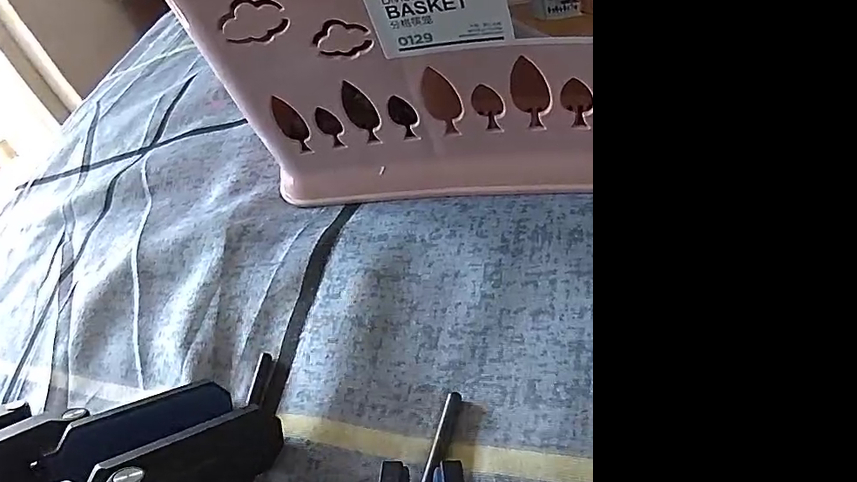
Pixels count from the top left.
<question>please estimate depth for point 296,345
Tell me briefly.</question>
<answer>165mm, roughly.</answer>
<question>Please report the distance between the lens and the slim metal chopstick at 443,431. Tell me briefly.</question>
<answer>Depth: 121mm.</answer>
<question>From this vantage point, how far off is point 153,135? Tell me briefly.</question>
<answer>335mm, roughly.</answer>
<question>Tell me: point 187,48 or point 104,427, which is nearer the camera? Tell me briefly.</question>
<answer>Point 104,427 is nearer the lens.</answer>
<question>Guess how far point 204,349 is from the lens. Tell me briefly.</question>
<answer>The camera is 182mm from point 204,349.</answer>
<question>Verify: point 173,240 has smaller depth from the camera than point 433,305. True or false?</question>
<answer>False</answer>
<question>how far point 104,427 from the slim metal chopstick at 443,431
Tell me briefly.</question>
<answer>About 92mm, straight-line.</answer>
